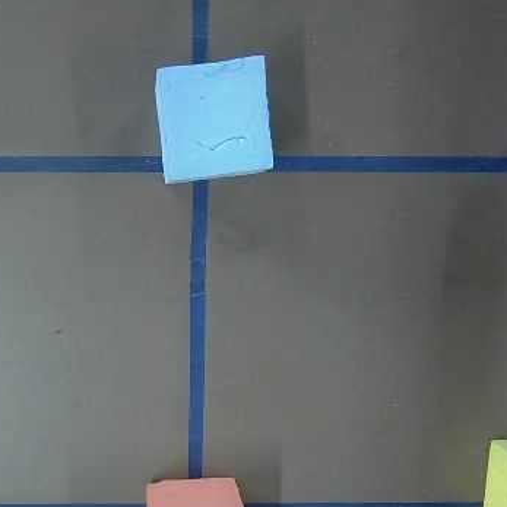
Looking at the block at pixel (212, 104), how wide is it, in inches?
around 2.3 inches
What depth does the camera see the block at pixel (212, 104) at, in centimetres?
around 36.6 centimetres
